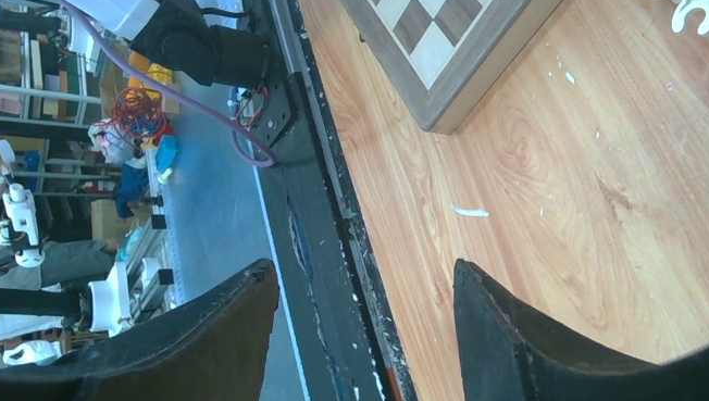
Which is nearest the camera out of point (706, 217) and point (552, 311)? Reply in plain English.
=> Depth-wise, of point (706, 217) and point (552, 311), the nearer is point (706, 217).
Range to point (394, 396)? [inches] Reply in plain English.
=> The estimated depth of point (394, 396) from the camera is 15.2 in.
Point (500, 377) and point (706, 217): distance? [inches] Reply in plain English.
=> The distance from point (500, 377) to point (706, 217) is 7.3 in.
Give me the depth of point (500, 80). [inches] Reply in plain English.
=> Point (500, 80) has a depth from the camera of 11.8 in.
From where this photo was taken, how far away is point (500, 377)? [inches] Reply in plain English.
=> Point (500, 377) appears at a camera distance of 3.2 in.
Can you tell how far point (688, 320) is from the camera? [inches] Reply in plain English.
=> The range from the camera to point (688, 320) is 8.3 in.
what is distance of point (555, 96) to the camera
[inches] Reply in plain English.
=> From the viewpoint of this photo, point (555, 96) is 10.6 in away.
